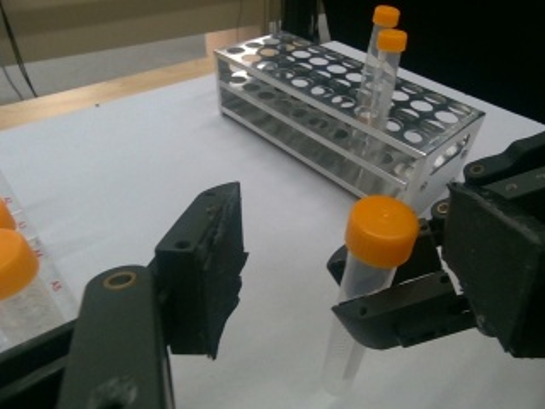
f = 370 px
<question>The point at x=96, y=162 is how far from the cap at x=382, y=230? No need to be exact.</question>
<answer>32 centimetres</answer>
<question>Checking: how far is the point at x=201, y=311 from my camera right now? No need to be exact.</question>
<answer>8 centimetres</answer>
<question>Along the viewing direction, how far away is the point at x=157, y=210? No need to be exact.</question>
<answer>31 centimetres</answer>
<question>Which one is more in the foreground, the cap at x=382, y=230 or the point at x=397, y=385?</question>
<answer>The cap at x=382, y=230</answer>
